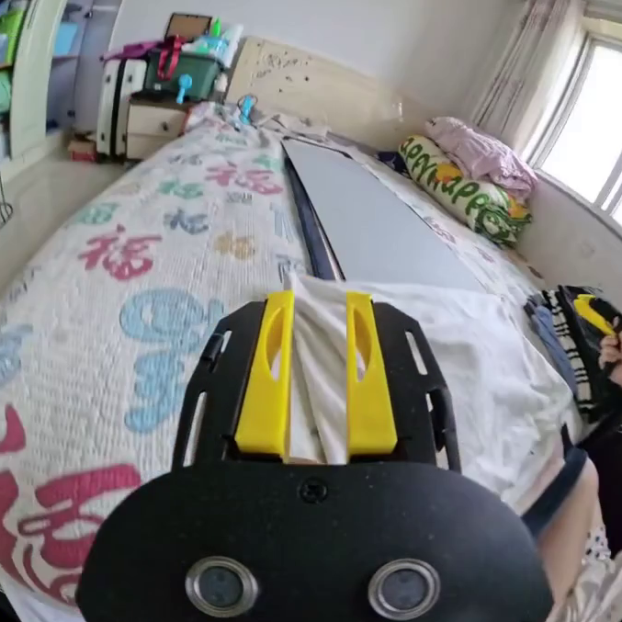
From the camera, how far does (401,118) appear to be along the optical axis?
235.9 centimetres

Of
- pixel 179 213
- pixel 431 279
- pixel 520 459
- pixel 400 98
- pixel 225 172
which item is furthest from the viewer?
pixel 400 98

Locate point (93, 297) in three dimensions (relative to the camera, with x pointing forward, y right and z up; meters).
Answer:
(0.329, -0.349, 0.014)

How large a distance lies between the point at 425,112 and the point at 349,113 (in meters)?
1.001

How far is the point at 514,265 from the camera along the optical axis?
1.551 m

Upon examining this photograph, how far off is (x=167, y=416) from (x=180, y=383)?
0.162ft

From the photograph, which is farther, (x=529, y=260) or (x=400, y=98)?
(x=400, y=98)

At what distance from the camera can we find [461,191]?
1642mm

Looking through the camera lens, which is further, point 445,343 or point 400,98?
point 400,98

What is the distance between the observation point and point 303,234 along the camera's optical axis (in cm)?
68.4

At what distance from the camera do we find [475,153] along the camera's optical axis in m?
1.537

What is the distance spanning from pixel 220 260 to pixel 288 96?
2558 millimetres

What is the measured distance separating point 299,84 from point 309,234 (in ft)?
8.022

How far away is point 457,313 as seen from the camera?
555 millimetres

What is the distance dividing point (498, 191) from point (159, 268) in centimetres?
221.5

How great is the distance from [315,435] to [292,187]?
862 millimetres

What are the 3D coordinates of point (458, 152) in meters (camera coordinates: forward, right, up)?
(1.681, 1.237, 1.295)

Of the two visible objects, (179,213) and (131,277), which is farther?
(179,213)

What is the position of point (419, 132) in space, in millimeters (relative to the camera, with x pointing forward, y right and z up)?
(2379, 1256, 2040)

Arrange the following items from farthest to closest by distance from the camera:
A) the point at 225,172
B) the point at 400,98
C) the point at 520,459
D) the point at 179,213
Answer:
the point at 400,98 → the point at 225,172 → the point at 179,213 → the point at 520,459

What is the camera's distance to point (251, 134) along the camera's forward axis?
1.467 meters

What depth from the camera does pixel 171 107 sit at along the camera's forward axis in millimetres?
1523

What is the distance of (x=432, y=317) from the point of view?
1.687ft
